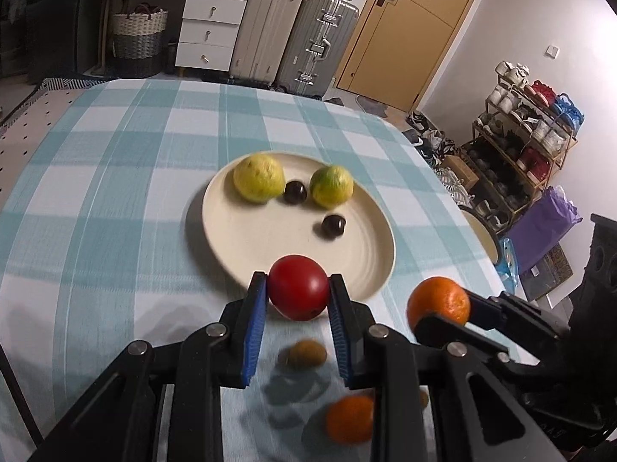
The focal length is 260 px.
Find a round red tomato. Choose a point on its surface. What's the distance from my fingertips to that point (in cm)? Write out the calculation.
Where the fingertips would meet: pixel (298, 282), depth ≈ 13.1 cm
Round red tomato: pixel (298, 293), depth ≈ 10.9 cm
Ahead = object depth − fingertip depth = 10.9 − 13.1 = -2.2 cm
Right of the fingertips ≈ 0.0 cm
Down from the fingertips ≈ -0.1 cm
Distance = √(ahead² + right² + down²) = √((-2.2)² + 0.0² + (-0.1)²) = 2.2 cm
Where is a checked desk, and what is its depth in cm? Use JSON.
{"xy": [104, 210], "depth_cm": 20.0}
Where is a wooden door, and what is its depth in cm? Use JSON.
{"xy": [411, 18], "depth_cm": 153.2}
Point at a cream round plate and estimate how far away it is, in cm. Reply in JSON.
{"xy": [236, 239], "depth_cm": 23.0}
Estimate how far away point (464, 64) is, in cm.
168.0
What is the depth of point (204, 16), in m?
1.061
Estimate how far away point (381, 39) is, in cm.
169.3
